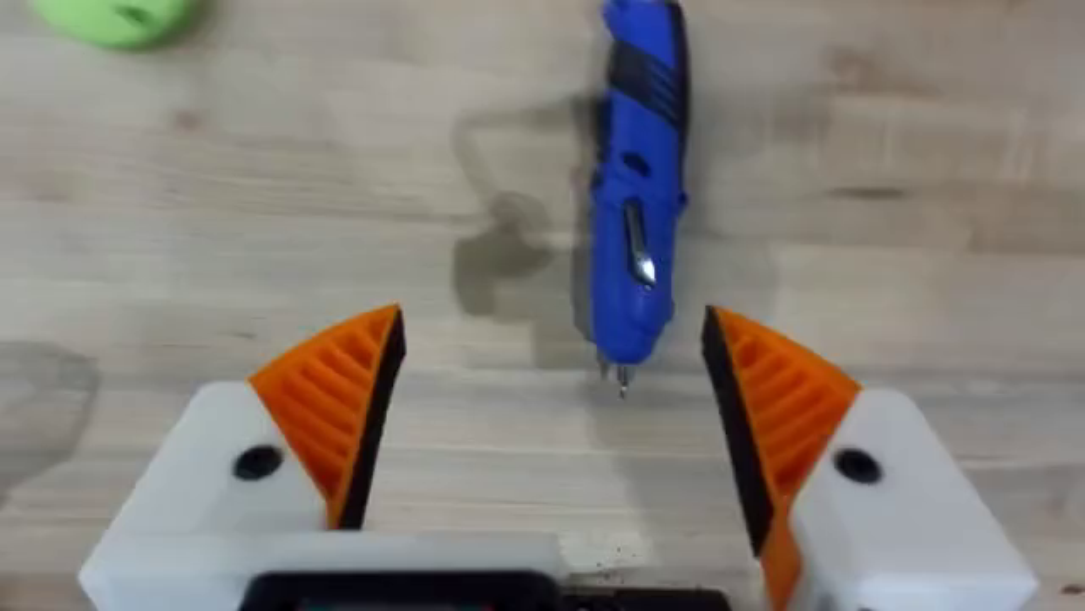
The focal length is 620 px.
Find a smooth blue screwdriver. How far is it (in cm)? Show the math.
Position in the image: (641, 119)
Edge pixels: (591, 196), (685, 200)
Apparent size = sqrt((685 - 591)^2 + (200 - 196)^2) = 94 px
Actual size ≈ 5.2 cm
Distance from the camera = focal length * actual size / apparent size = 620 * 5.2 / 94 = 34.3 cm
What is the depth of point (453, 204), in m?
0.370
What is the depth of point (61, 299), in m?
0.370
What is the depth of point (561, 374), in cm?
39.2
